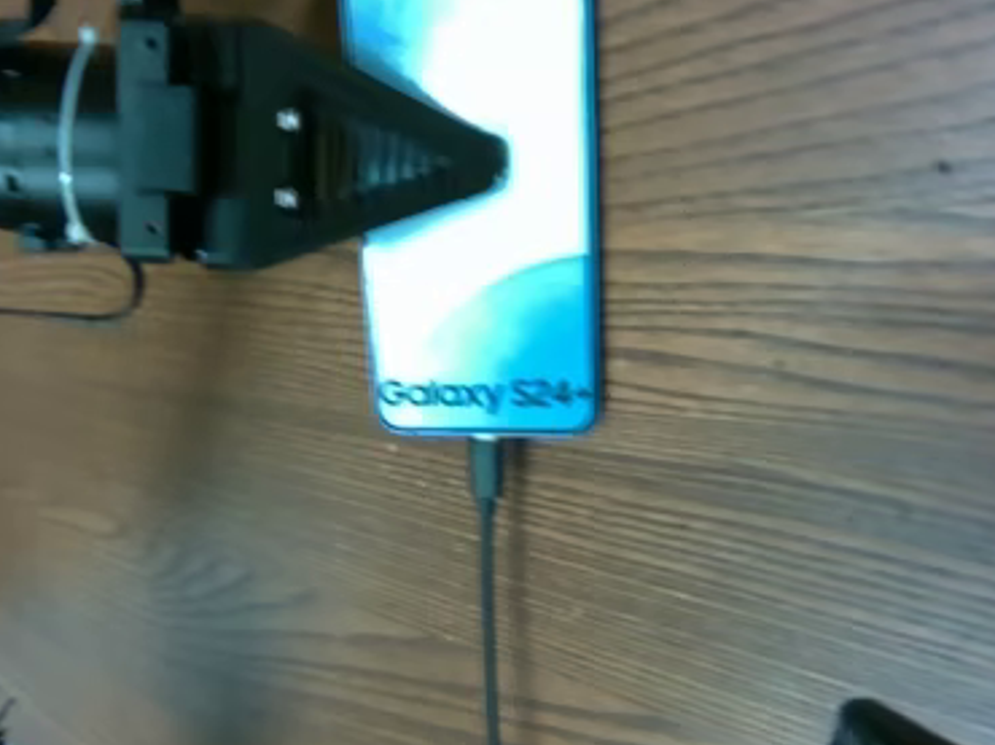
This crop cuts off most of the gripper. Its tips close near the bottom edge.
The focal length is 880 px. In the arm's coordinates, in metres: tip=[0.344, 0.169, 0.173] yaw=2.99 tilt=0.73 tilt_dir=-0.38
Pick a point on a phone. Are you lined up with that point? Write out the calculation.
Phone: pixel (466, 9)
Going straight down, the gripper lands at: (877, 412)
Gap right in the picture ~ -0.127 m
Gap up in the picture ~ 0.108 m
Picture right, in the arm's axes = (cos(yaw), sin(yaw)) = (cos(2.99), sin(2.99)) = (-0.989, 0.151)
Picture up, in the arm's axes = (-sin(yaw), cos(yaw)) = (-0.151, -0.989)
Move = gap right * picture right + gap up * picture up = -0.127 * (-0.989, 0.151) + 0.108 * (-0.151, -0.989) = (0.109, -0.126) m
Goal = tip + move = (0.344, 0.169) + (0.109, -0.126) = (0.453, 0.043) m
Length of the move = sqrt(0.109**2 + (-0.126)**2) = 0.167 m
Lined up (within 0.02 m)? 0.167 >= 0.02, so no
